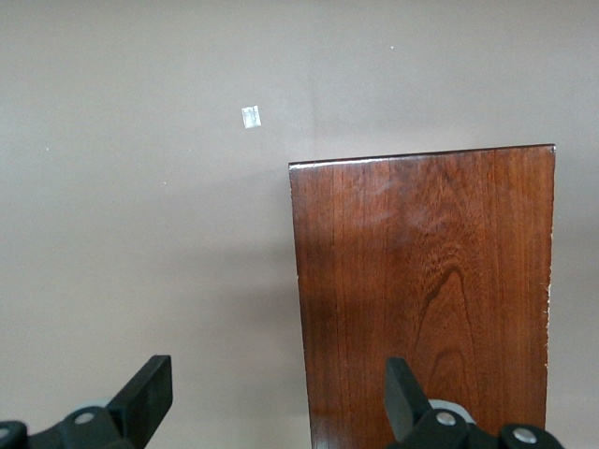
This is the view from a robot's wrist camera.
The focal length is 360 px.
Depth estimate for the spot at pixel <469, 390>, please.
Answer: 38.5 centimetres.
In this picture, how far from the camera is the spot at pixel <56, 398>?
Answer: 61.3 centimetres.
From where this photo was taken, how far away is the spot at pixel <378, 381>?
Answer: 38.2 centimetres.
